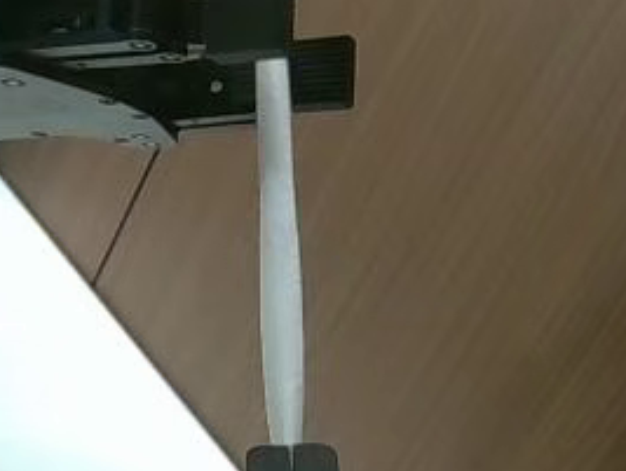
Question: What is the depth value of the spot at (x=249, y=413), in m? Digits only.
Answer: 0.634

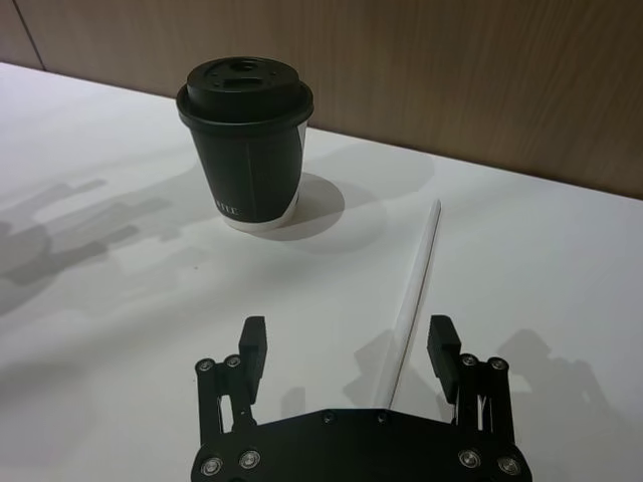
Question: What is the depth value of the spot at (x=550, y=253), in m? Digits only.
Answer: 0.292

